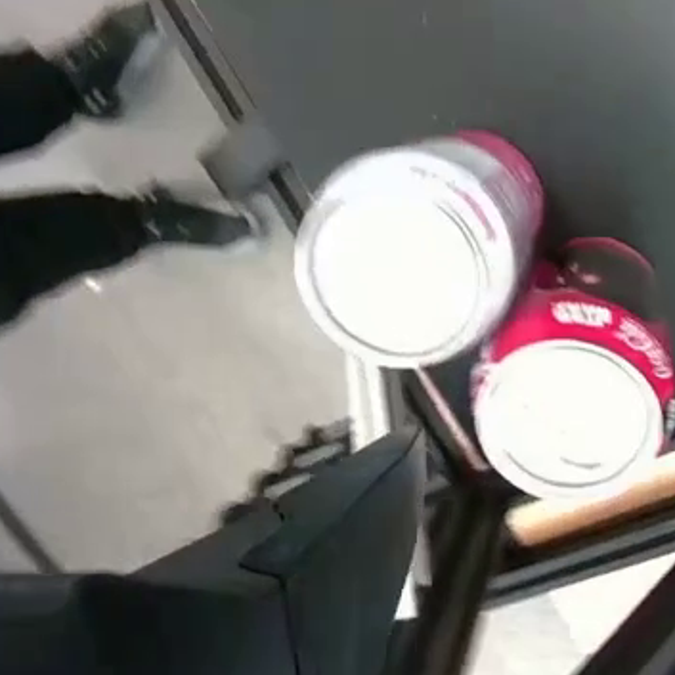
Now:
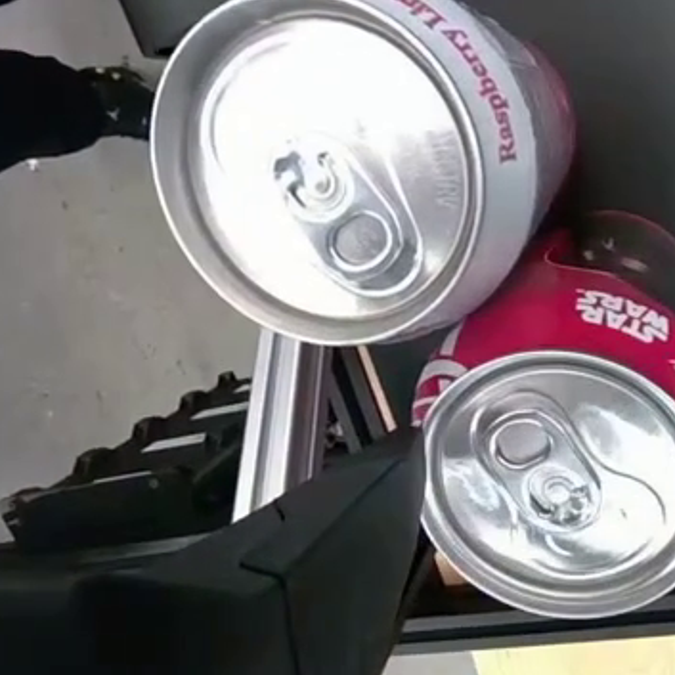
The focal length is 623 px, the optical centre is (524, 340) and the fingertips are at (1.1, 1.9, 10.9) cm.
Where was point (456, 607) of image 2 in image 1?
[532, 558]
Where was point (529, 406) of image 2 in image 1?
[537, 375]
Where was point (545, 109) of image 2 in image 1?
[512, 196]
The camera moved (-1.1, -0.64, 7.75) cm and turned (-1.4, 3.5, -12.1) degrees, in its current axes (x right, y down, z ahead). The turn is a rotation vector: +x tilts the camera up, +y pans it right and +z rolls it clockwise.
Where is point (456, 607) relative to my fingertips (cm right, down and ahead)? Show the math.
Same point in image 1: (532, 558)
Lens distortion: small
With the camera's turn undone = (532, 558) rotated by (1.4, -3.5, 12.1) degrees = (450, 535)
Disparity in y = 535 - 607 = -72 px
Pixels from centre = 535 - 340 = 195 px
Depth = (focal length * move down - pixels from centre * move ahead) / disparity = (623 * (-0.64) - 195 * 7.75) / (-72) = (-398.72 - 1511.25) / (-72) = -1909.97 / (-72) = 26.5 cm
Right of the camera = (x - centre x) * depth / focal length = (456 - 524) * 26.5 / 623 = -2.9 cm
Down from the camera = (y - centre y) * depth / focal length = (607 - 340) * 26.5 / 623 = 11.4 cm
From the fingertips = (right, down, depth) - fingertips = (-2.9, 11.4, 26.5) - (1.1, 1.9, 10.9) = (-4.0, 9.5, 15.6) cm
Would the fingertips close on that exact spot? no
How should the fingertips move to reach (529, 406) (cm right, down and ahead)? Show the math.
Same point in image 1: (537, 375)
Lens distortion: small
With the camera's turn undone = (537, 375) rotated by (1.4, -3.5, 12.1) degrees = (493, 358)
Disparity in y = 358 - 406 = -48 px
Pixels from centre = 358 - 340 = 18 px
Depth = (focal length * move down - pixels from centre * move ahead) / disparity = (623 * (-0.64) - 18 * 7.75) / (-48) = (-398.72 - 139.5) / (-48) = -538.22 / (-48) = 11.2 cm
Right of the camera = (x - centre x) * depth / focal length = (529 - 524) * 11.2 / 623 = 0.1 cm
Down from the camera = (y - centre y) * depth / focal length = (406 - 340) * 11.2 / 623 = 1.2 cm
From the fingertips = (right, down, depth) - fingertips = (0.1, 1.2, 11.2) - (1.1, 1.9, 10.9) = (-1.0, -0.7, 0.3) cm
Would the fingertips close on that exact spot? yes
